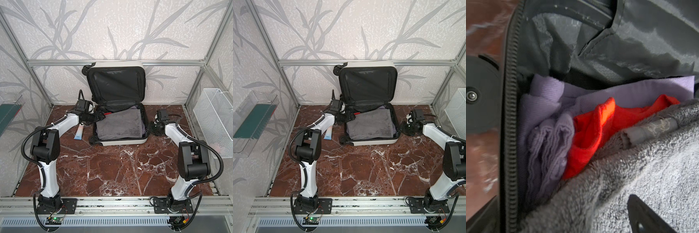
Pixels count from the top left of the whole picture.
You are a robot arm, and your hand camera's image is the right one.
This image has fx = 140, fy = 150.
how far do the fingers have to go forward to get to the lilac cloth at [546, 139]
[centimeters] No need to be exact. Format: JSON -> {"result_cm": 3}
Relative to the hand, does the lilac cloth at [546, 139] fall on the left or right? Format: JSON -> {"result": "left"}
